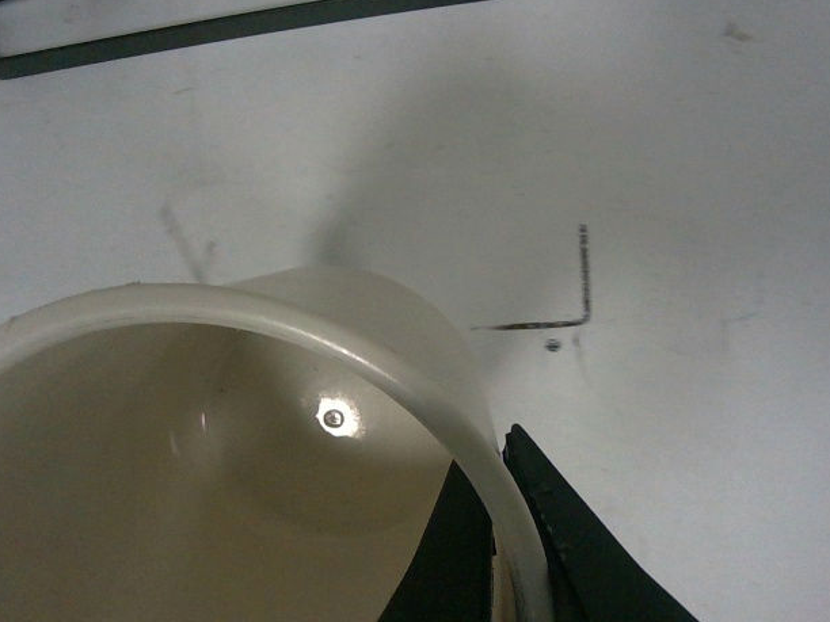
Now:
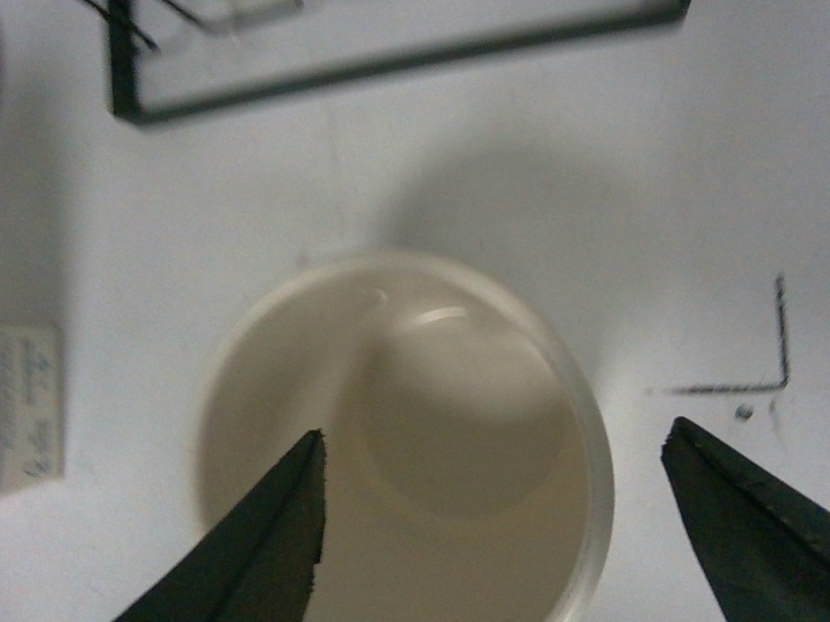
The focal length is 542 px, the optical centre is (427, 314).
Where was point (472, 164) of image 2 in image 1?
[320, 120]
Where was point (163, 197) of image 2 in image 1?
[25, 148]
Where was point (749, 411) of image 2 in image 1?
[556, 345]
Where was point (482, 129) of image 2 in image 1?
[328, 87]
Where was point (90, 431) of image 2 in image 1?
out of view
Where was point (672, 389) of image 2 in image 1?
[494, 326]
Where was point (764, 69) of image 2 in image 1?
[573, 38]
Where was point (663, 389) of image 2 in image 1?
[487, 326]
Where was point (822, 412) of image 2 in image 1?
[616, 343]
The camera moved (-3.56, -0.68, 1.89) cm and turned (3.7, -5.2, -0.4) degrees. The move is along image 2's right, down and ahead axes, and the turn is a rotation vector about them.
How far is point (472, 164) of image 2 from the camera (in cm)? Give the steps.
Same point in image 1: (320, 120)
Lens distortion: small
With the camera's turn undone = (320, 120) rotated by (-3.7, 5.2, 0.4) degrees = (373, 160)
Parallax in x = 373 - 472 = -99 px
Pixels from centre = 373 - 427 = -54 px
Depth = (focal length * move right - pixels from centre * move ahead) / parallax = (542 * (-3.56) - (-54) * 1.89) / (-99) = (-1929.52 - (-102.06)) / (-99) = -1827.46 / (-99) = 18.5 cm
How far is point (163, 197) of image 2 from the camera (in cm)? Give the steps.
Same point in image 1: (25, 148)
Lens distortion: small
With the camera's turn undone = (25, 148) rotated by (-3.7, 5.2, 0.4) degrees = (103, 192)
Parallax in x = 103 - 163 = -60 px
Pixels from centre = 103 - 427 = -324 px
Depth = (focal length * move right - pixels from centre * move ahead) / parallax = (542 * (-3.56) - (-324) * 1.89) / (-60) = (-1929.52 - (-612.36)) / (-60) = -1317.16 / (-60) = 22.0 cm
